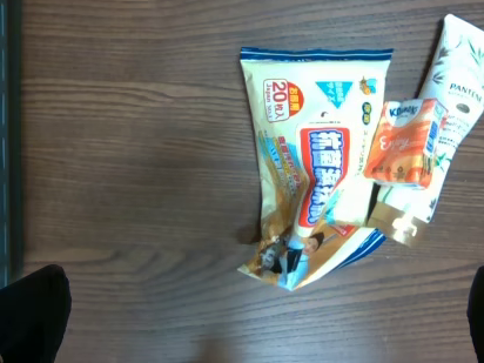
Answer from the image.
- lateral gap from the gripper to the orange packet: 0.119 m to the right.
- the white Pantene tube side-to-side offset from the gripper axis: 0.191 m to the right.
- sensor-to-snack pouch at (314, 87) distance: 0.328 m.
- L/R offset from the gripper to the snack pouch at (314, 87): 0.045 m to the right.
